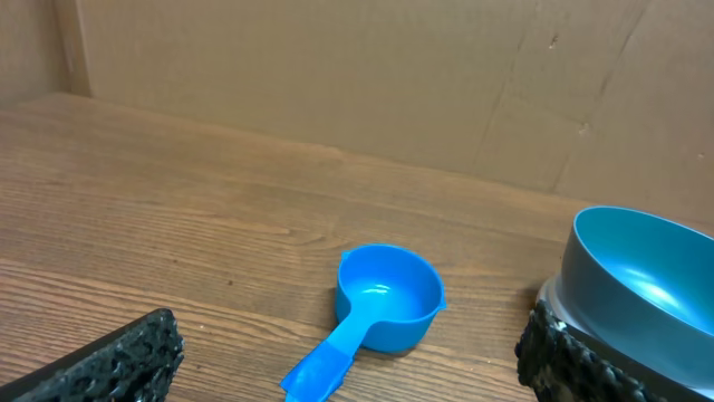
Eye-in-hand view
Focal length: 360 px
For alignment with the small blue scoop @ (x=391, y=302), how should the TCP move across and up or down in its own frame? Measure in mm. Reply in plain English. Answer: To line the gripper up with the small blue scoop @ (x=391, y=302) in its own frame, it should move 29 mm to the right and 151 mm down.
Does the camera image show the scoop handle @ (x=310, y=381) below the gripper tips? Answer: Yes.
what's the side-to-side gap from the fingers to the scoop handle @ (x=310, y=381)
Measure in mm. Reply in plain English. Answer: Laterally, the scoop handle @ (x=310, y=381) lies away from the gripper tips by 27 mm to the left.
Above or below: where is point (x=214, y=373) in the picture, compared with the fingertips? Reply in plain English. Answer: In the picture, point (x=214, y=373) is below the fingertips.
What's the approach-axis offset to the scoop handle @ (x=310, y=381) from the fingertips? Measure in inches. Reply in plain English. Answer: Depth-wise, along the approach, the scoop handle @ (x=310, y=381) lies in front of the fingers by 3 in.
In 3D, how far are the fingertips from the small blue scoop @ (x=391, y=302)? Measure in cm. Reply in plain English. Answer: The gap between the jaw tips and the small blue scoop @ (x=391, y=302) is about 24 cm.
